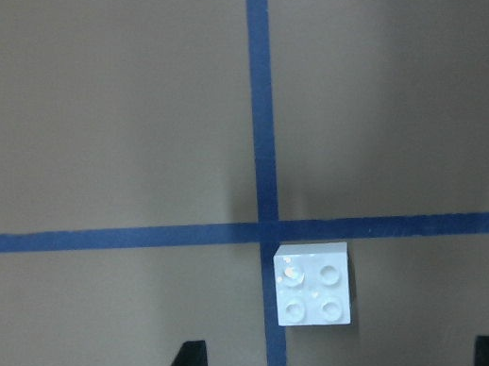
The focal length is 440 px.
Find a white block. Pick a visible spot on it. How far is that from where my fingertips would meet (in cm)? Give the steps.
Where the fingertips would meet: at (337, 347), depth: about 16.0 cm
White block: at (311, 272), depth: about 18.6 cm
Forward = object depth - fingertip depth = 18.6 - 16.0 = 2.6 cm
Right of the fingertips: about -0.9 cm
Down from the fingertips: about -2.3 cm
Distance = sqrt(forward^2 + right^2 + down^2) = sqrt(2.6^2 + (-0.9)^2 + (-2.3)^2) = 3.6 cm
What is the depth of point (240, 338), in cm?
21.4
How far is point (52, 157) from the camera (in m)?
0.21
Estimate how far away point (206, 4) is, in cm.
19.6
